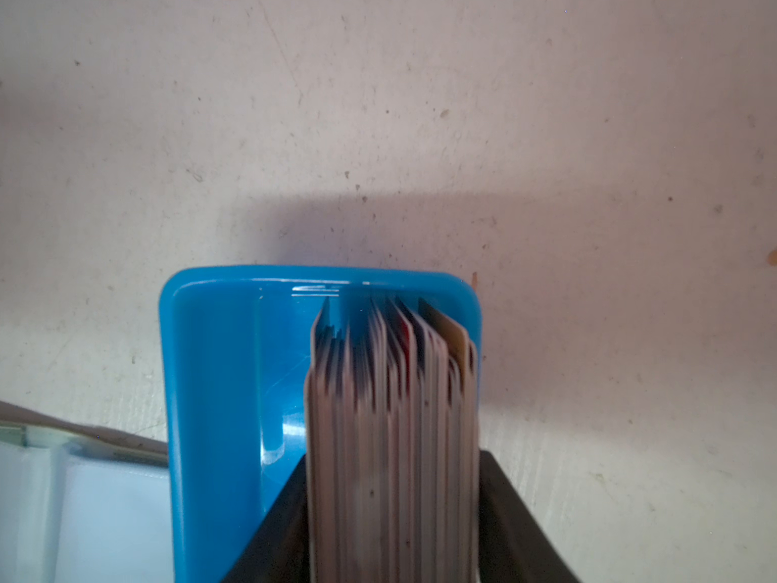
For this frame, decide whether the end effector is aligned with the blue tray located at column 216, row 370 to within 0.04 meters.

no

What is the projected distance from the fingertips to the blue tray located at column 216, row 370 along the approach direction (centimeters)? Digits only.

2.5

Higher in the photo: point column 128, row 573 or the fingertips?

the fingertips

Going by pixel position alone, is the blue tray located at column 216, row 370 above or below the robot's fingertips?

above

